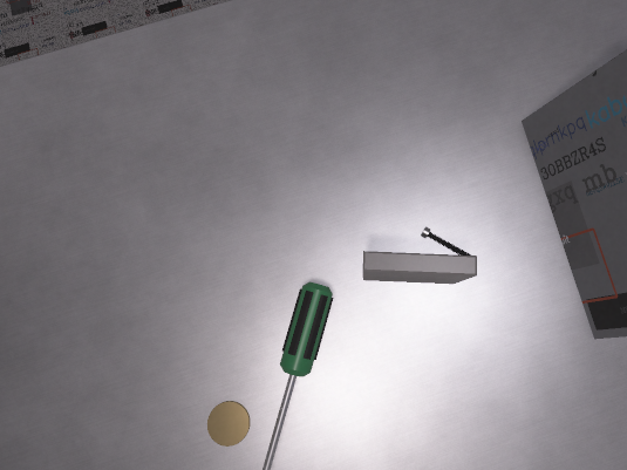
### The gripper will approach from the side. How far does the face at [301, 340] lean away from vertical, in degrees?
83 deg

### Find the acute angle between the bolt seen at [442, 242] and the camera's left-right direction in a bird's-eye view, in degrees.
31 deg

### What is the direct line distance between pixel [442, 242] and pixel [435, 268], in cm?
7 centimetres

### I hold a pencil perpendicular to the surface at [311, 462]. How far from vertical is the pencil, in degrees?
0 deg

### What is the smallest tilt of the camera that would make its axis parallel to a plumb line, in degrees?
10 deg

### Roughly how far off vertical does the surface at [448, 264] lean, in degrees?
90 deg

